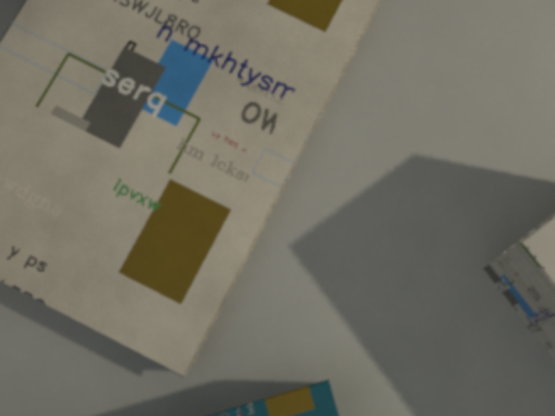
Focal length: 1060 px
depth of the book near [148, 104] ... 19 inches
distance camera to the spot at [56, 163] ... 19 inches
lens-to-spot at [16, 94] distance ... 19 inches
